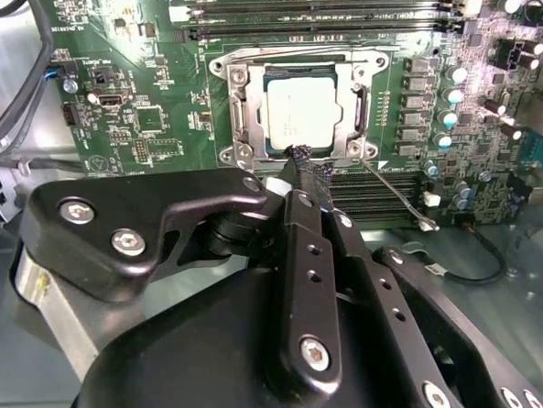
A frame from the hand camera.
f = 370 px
Compare the thin silver locking lever near (406, 202) with the silver cpu cover near (352, 85): which one is closer to the camera?
The silver cpu cover
Compare pixel (39, 189) with pixel (434, 135): which one is closer to the camera?
Pixel (39, 189)
Compare pixel (303, 343) with pixel (527, 317): which one is closer to the camera?
Pixel (303, 343)
what is distance of pixel (428, 194) to the camera
Measure in meters.
About 0.236 metres
I want to know how far pixel (527, 317) is from the thin silver locking lever near (406, 202). Measure in meters.
About 0.095 metres
